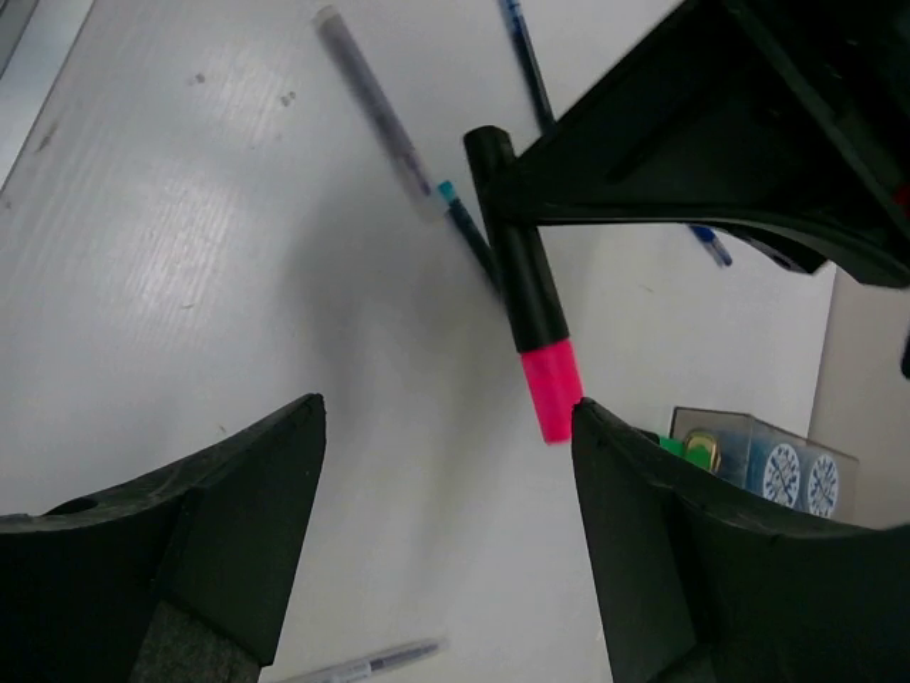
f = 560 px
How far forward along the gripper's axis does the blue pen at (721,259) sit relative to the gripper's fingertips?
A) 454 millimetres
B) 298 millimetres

B)

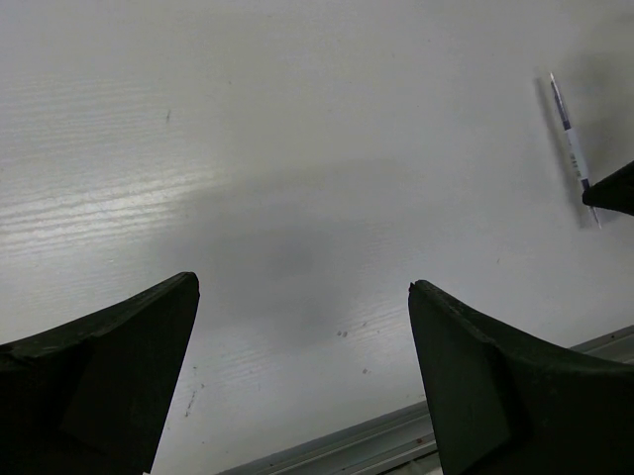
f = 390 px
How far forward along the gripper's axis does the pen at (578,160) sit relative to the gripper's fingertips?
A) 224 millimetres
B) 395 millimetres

A)

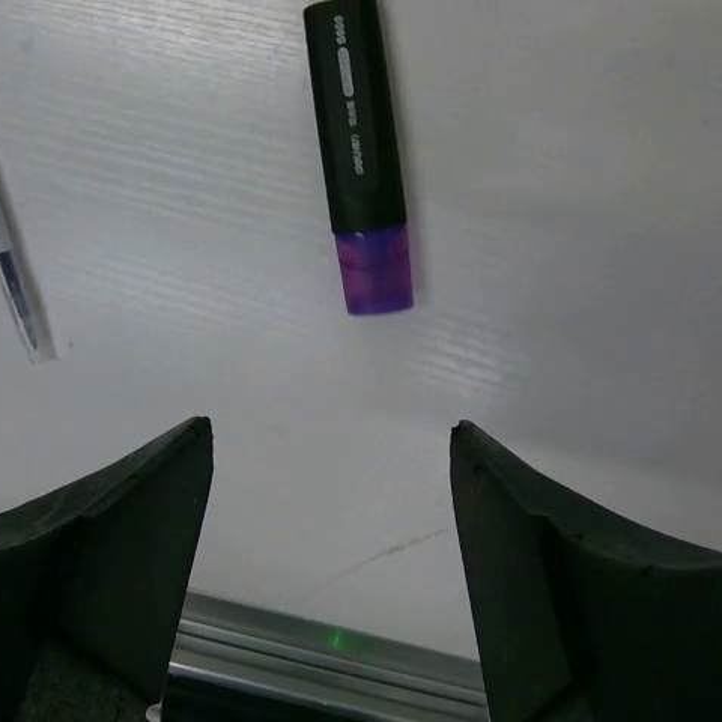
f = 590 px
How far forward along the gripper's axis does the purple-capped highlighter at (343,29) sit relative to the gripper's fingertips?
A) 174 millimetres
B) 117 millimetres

B)

